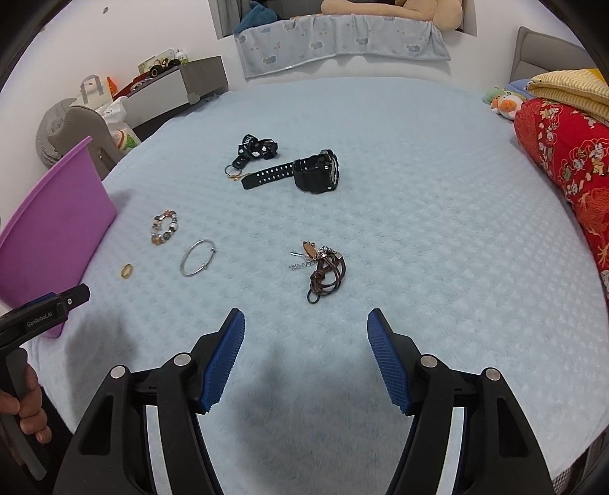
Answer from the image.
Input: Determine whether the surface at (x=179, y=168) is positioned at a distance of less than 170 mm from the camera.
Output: Nope
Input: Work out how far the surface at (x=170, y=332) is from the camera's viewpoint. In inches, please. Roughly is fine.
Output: 8 in
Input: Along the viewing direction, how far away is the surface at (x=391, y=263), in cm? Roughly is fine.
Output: 21 cm
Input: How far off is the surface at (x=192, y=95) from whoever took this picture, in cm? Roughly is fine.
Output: 76 cm
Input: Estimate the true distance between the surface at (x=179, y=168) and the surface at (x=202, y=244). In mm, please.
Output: 291 mm
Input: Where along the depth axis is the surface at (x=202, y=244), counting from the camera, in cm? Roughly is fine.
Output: 27 cm
